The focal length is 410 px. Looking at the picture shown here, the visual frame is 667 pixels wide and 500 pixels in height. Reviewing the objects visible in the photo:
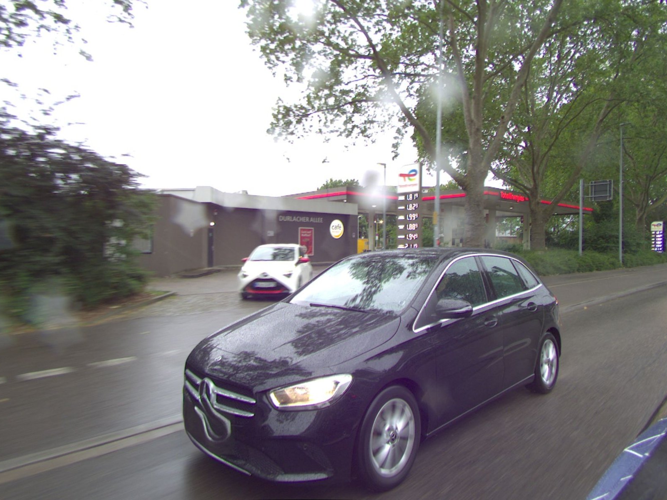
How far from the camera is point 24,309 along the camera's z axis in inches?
265

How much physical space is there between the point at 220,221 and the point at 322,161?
7500 millimetres

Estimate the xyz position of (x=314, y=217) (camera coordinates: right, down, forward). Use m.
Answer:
(-1.35, -2.13, 28.31)

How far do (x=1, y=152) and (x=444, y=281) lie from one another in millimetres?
8178

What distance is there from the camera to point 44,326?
6.72 m

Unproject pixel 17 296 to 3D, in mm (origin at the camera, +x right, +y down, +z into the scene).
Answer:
(-5589, 787, 6959)

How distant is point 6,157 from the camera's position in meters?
7.57

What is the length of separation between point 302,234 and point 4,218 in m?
20.4

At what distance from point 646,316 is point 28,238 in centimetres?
1375

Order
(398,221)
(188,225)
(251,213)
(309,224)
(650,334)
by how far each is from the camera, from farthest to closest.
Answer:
(309,224)
(251,213)
(188,225)
(398,221)
(650,334)

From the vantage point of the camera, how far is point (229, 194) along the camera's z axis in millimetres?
23344

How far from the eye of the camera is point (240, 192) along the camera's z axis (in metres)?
25.4

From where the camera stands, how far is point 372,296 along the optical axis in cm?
487

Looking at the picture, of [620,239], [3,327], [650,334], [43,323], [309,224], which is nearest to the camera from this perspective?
[3,327]

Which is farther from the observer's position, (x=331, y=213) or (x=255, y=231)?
(x=331, y=213)

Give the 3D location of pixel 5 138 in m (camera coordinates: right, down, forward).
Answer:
(-6.11, -2.00, 7.29)

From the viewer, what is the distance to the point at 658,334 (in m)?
7.75

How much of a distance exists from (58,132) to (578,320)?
11.6 meters

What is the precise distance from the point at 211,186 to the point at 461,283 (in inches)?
720

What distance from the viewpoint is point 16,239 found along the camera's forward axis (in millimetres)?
7771

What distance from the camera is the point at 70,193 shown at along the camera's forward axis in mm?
8364

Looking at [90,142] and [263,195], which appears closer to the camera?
[90,142]

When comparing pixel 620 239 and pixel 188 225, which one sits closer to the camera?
pixel 188 225
